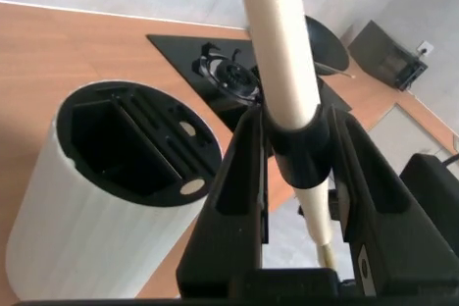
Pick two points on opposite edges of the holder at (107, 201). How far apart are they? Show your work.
True size: about 12.6 cm
Edge pixels: (33, 173), (184, 231)
Apparent size = sqrt((184 - 33)^2 + (231 - 173)^2) = 162 px
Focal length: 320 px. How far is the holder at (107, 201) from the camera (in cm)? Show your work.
Depth = focal length * true size / apparent size = 320 * 12.6 / 162 = 24.9 cm
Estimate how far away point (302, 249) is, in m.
1.548
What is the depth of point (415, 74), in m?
1.968
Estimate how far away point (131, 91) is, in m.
0.298
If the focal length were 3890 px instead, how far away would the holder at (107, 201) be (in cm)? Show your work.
Depth = focal length * true size / apparent size = 3890 * 12.6 / 162 = 302.6 cm
